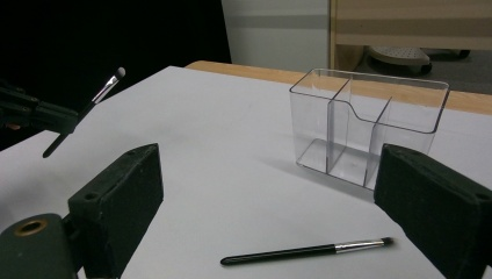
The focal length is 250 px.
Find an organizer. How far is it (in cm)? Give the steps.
Pixel: (366, 124)
Endpoints: (291, 124), (433, 139)
Size in the image = √((433 - 291)² + (139 - 124)²) = 143 px
Real size ≈ 12.7 cm
Distance from the camera = focal length × real size / size in the image = 250 × 12.7 / 143 = 22.2 cm
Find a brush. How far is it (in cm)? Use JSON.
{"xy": [302, 251], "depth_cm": 21.9}
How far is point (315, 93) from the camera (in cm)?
29.2
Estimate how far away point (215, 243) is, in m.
0.245
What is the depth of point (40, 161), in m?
0.421
